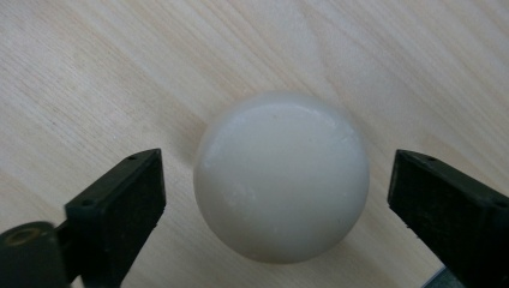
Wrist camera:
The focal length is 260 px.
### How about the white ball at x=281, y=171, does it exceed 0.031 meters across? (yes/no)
yes

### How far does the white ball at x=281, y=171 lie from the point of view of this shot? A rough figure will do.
approx. 0.09 meters

